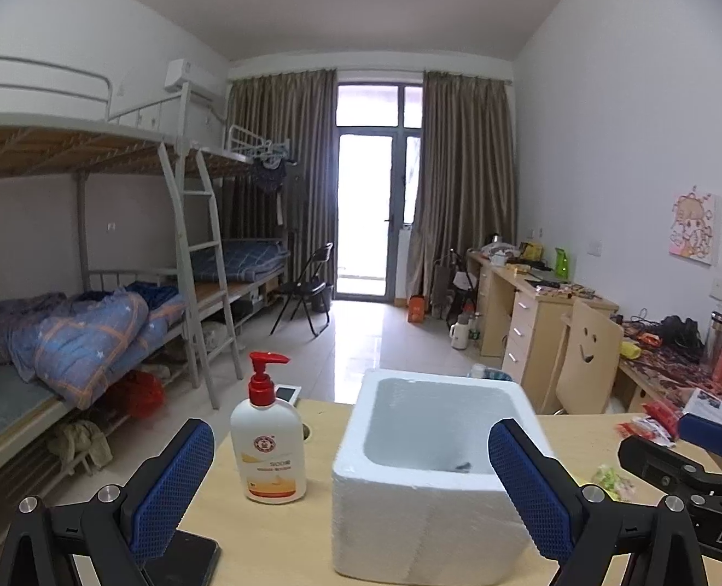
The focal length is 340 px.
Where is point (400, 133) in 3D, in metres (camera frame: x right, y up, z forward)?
(0.435, 1.765, 3.396)

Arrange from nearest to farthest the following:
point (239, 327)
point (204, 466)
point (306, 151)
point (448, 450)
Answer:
1. point (204, 466)
2. point (448, 450)
3. point (239, 327)
4. point (306, 151)

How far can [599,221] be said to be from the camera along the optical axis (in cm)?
167.0

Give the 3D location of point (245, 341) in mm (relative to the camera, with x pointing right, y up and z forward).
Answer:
(-917, -376, 2557)

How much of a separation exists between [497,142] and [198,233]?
3335 millimetres

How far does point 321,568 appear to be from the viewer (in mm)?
246

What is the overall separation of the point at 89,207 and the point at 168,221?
39.12 inches

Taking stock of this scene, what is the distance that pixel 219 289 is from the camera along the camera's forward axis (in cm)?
213.1

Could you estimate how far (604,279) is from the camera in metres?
1.622

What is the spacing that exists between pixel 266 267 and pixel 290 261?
0.586 meters

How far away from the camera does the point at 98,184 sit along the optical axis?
180.5 centimetres

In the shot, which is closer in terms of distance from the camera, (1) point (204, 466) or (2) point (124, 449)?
(1) point (204, 466)

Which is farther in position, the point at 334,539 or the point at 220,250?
the point at 220,250

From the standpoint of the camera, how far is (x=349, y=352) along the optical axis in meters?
2.486

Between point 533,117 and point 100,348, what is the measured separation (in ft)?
11.821

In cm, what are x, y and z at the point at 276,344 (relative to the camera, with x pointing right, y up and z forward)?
(-65.8, -39.8, 254.7)

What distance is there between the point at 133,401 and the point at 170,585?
1500mm

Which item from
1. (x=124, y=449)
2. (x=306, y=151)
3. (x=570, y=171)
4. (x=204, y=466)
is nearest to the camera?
(x=204, y=466)

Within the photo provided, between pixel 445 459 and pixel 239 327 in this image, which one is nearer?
pixel 445 459

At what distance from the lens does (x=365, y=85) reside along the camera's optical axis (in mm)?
3309

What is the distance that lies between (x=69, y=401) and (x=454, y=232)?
11.215ft

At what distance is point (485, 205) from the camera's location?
331.5 cm

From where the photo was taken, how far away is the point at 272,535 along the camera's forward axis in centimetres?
28.1
